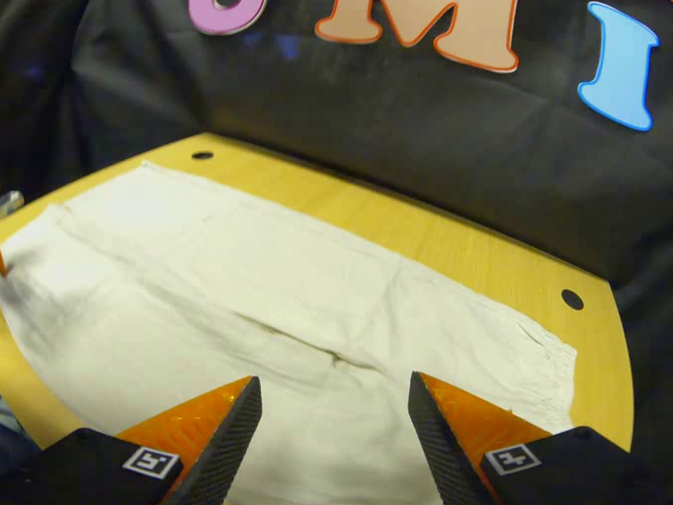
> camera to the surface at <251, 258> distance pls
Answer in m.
About 0.425 metres.
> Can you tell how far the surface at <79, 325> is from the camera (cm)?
About 26.8 centimetres.
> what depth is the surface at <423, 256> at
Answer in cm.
About 50.0 centimetres.
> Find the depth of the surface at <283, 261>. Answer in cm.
About 43.2 centimetres.
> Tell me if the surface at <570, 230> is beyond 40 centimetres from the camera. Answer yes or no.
Yes.
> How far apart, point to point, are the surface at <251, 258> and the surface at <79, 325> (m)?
About 0.255 metres.
